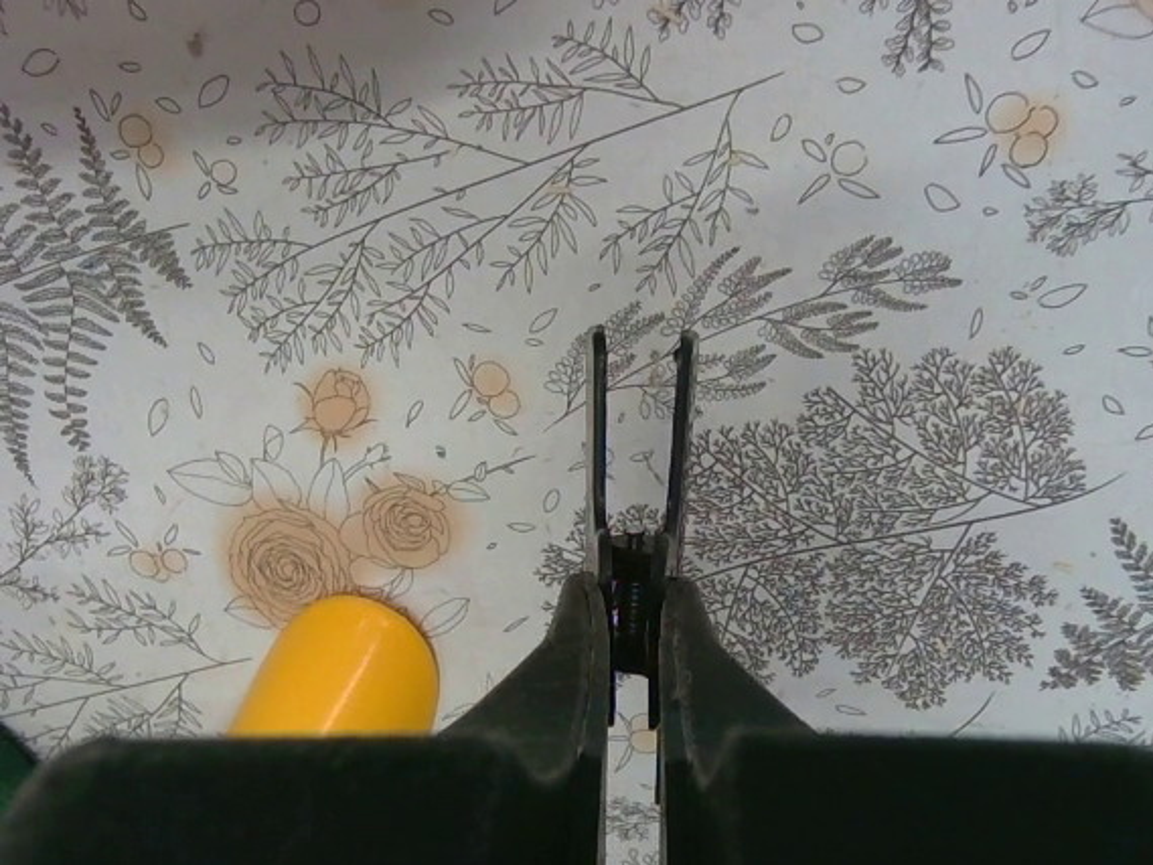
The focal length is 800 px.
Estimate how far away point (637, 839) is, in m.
0.26
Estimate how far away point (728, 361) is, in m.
0.21
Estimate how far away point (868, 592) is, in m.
0.23
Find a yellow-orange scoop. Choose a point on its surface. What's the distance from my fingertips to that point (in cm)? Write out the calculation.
Where the fingertips would meet: pixel (641, 597), depth ≈ 14.9 cm
Yellow-orange scoop: pixel (349, 669), depth ≈ 23.3 cm
Ahead = object depth − fingertip depth = 23.3 − 14.9 = 8.4 cm
Right of the fingertips ≈ -8.7 cm
Down from the fingertips ≈ 3.2 cm
Straight-line distance = √(ahead² + right² + down²) = √(8.4² + (-8.7)² + 3.2²) = 12.5 cm
